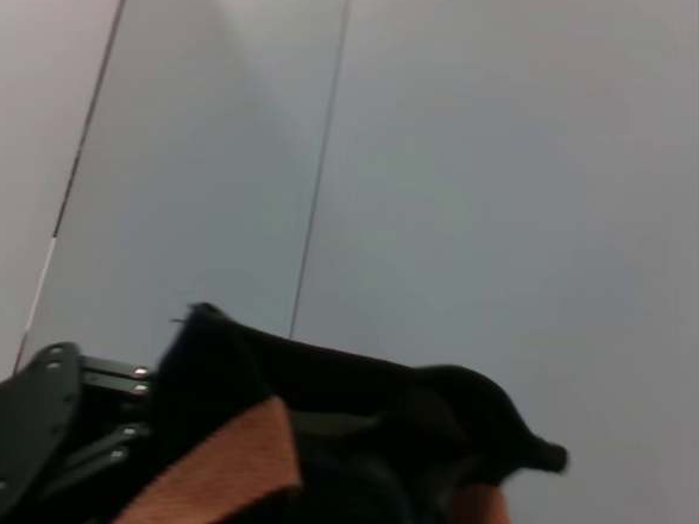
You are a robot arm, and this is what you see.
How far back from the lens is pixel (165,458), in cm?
roughly 21.7 centimetres

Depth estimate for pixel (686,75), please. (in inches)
roughly 22.7 inches

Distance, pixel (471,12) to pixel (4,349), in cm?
roughly 69.2 centimetres

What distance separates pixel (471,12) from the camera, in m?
roughly 0.693 metres

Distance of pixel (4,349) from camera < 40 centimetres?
no

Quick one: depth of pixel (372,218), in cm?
roughly 68.1 centimetres

